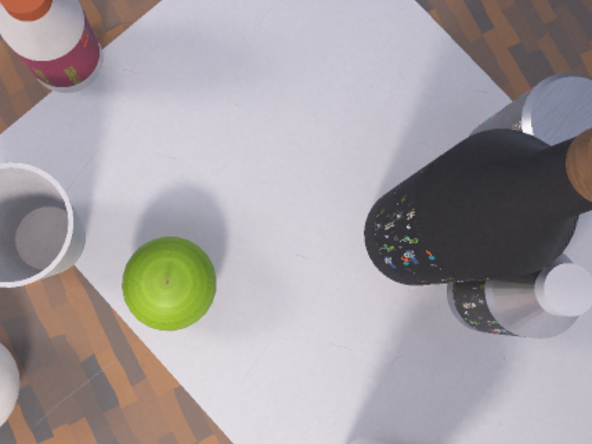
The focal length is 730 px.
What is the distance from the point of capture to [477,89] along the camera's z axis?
576 millimetres

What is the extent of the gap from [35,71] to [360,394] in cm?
32.8

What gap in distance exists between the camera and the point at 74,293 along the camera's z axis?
532 millimetres

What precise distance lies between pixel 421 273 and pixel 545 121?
120 millimetres

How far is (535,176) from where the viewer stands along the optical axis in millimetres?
302

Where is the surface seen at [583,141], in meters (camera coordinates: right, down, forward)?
(0.103, -0.029, 0.266)

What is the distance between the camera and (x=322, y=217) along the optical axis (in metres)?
0.554

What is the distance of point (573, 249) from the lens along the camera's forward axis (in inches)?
22.41

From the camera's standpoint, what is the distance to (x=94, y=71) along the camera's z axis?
0.537m

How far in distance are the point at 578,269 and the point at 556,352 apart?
15.6 centimetres

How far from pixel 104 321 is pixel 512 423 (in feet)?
1.014

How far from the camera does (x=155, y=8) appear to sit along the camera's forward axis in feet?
1.835

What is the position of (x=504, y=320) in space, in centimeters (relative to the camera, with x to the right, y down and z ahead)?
(12.9, 6.1, 45.9)

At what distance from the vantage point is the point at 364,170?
561 mm
